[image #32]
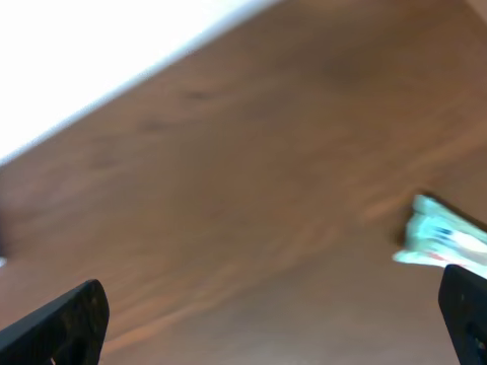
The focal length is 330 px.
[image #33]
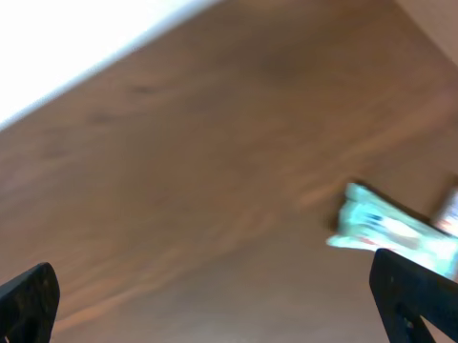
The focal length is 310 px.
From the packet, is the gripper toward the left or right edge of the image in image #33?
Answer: Left
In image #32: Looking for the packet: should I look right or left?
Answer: Right
